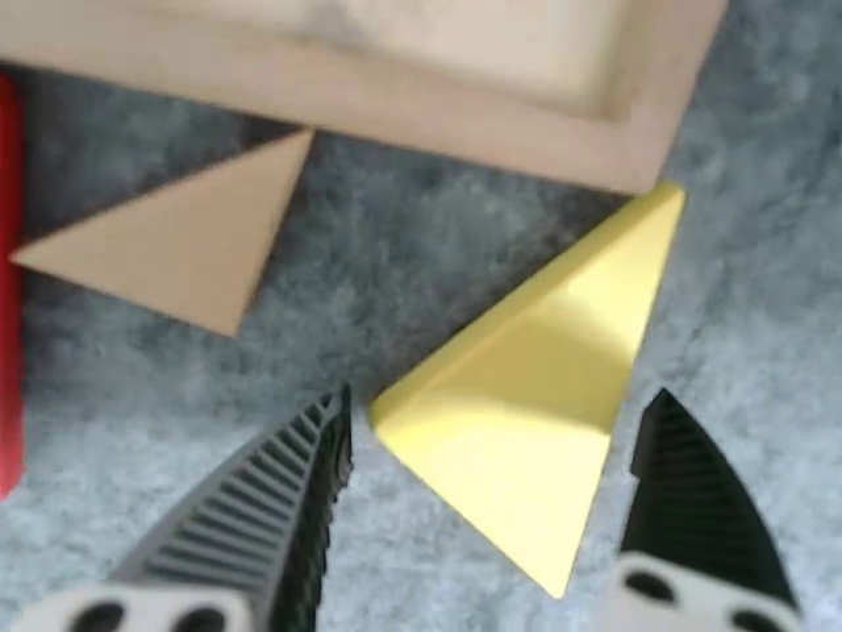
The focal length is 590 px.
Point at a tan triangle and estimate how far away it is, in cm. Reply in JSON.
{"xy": [173, 242], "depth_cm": 9.6}
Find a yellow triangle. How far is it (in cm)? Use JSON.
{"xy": [526, 394], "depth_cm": 12.4}
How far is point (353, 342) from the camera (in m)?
0.120
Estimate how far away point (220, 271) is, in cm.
10.0
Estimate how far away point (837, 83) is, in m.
0.112
